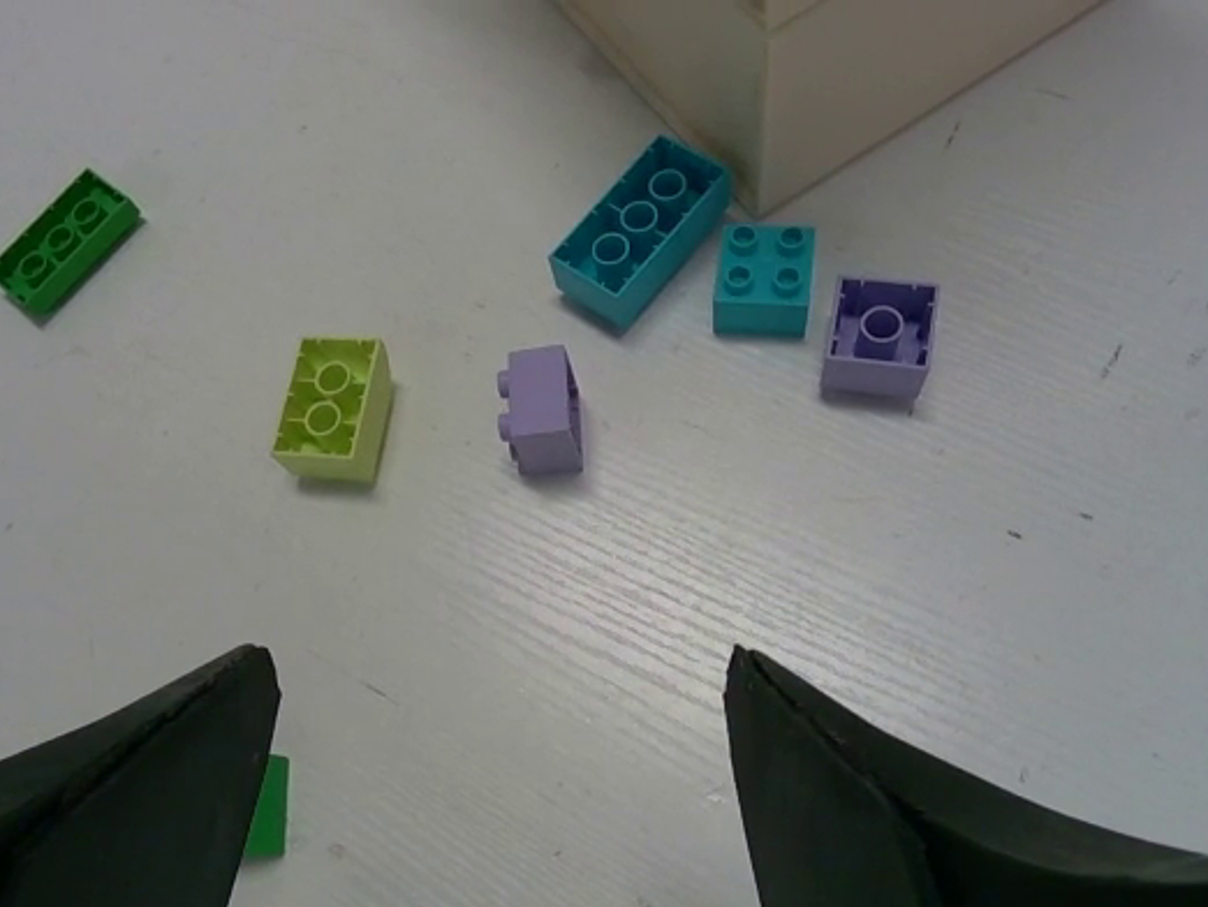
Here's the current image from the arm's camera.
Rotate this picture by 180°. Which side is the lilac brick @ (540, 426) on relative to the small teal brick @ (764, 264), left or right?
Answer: right
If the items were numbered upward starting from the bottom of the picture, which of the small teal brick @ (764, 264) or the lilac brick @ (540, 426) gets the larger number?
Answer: the small teal brick
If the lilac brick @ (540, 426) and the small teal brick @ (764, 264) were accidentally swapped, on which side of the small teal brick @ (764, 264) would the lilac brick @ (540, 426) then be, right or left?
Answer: right
